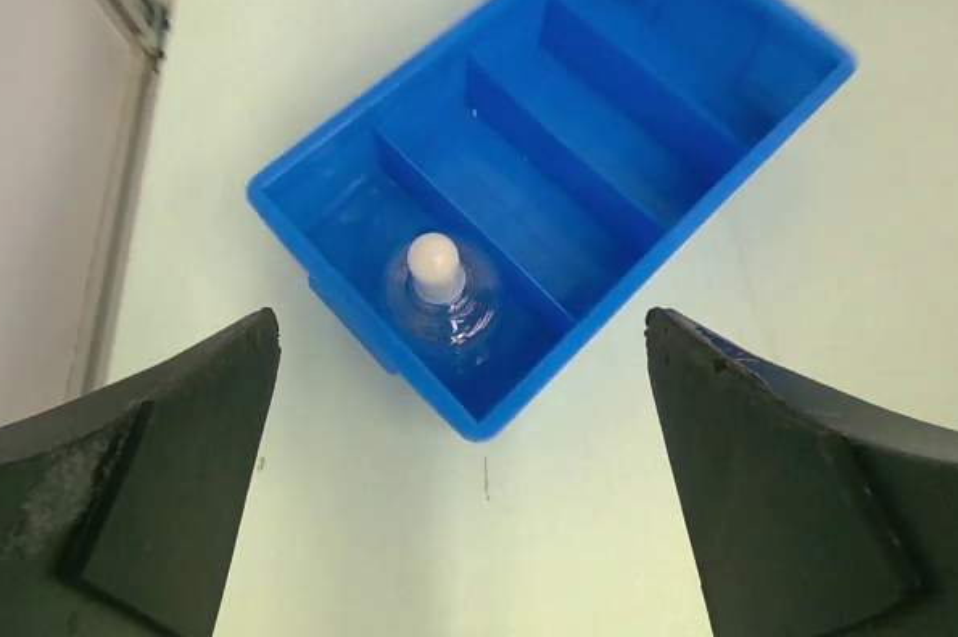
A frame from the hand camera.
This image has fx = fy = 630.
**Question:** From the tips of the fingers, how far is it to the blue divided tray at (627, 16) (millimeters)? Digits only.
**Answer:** 427

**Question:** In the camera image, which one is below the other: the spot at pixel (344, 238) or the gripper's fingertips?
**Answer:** the gripper's fingertips

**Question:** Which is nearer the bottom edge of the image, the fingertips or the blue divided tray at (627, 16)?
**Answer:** the fingertips

